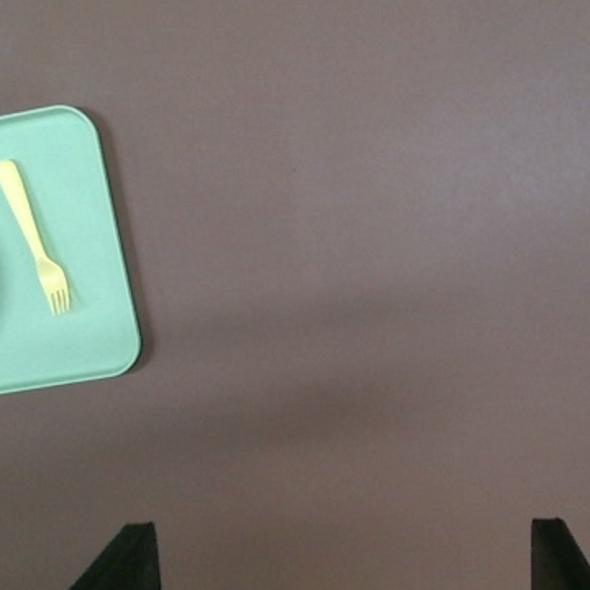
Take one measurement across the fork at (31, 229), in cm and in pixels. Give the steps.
Actual size ≈ 16.0 cm
Opposite edges: (3, 159), (66, 312)
Size in the image = √((66 - 3)² + (312 - 159)²) = 165 px
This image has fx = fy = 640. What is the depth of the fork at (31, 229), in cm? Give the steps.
Distance = focal length · actual size / size in the image = 640 · 16.0 / 165 = 62.1 cm
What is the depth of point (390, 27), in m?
0.578
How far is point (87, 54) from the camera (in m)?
0.598
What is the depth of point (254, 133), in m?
0.596
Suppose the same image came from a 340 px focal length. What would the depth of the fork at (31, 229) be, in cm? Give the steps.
Distance = focal length · actual size / size in the image = 340 · 16.0 / 165 = 33.0 cm
